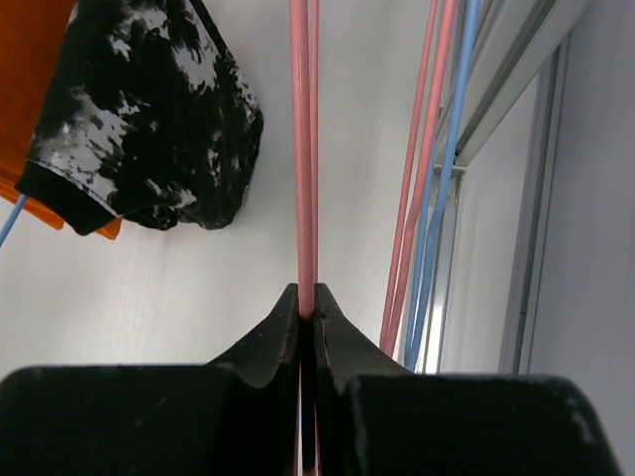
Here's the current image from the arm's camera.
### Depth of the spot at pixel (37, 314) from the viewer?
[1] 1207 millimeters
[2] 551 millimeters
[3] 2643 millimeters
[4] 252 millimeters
2

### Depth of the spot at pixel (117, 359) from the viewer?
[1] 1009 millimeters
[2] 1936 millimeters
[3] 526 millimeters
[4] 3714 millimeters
3

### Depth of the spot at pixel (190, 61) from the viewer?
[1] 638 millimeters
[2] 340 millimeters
2

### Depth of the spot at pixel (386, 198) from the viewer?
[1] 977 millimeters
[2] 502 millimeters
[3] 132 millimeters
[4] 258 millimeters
2

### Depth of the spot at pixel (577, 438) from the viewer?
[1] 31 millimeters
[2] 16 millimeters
1

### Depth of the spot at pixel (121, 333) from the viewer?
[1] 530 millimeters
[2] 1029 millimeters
1

